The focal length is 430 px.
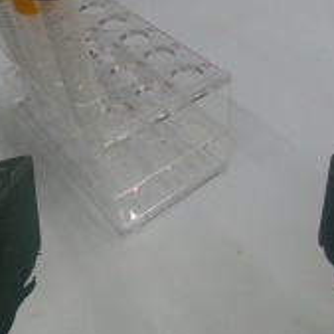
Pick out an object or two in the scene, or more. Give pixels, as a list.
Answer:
- clear rack (147, 137)

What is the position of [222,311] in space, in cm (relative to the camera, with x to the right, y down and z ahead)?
(2.7, 7.2, 21.1)

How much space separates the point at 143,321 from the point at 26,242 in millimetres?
136

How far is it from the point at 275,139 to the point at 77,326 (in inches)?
6.70

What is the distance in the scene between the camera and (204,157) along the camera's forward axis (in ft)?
0.898

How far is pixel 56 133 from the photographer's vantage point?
279 mm

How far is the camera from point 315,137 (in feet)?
0.937

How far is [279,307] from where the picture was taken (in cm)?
21.1

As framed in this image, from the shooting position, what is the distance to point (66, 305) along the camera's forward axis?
0.219 meters

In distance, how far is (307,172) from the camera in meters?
0.266

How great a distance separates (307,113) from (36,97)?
0.603ft

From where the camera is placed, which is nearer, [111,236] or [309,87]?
[111,236]

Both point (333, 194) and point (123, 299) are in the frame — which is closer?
point (333, 194)

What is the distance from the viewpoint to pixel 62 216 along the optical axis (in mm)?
257

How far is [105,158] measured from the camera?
0.198m

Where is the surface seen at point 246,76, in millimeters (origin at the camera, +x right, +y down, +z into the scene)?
(60, -69, 333)

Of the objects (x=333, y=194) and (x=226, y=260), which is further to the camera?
(x=226, y=260)
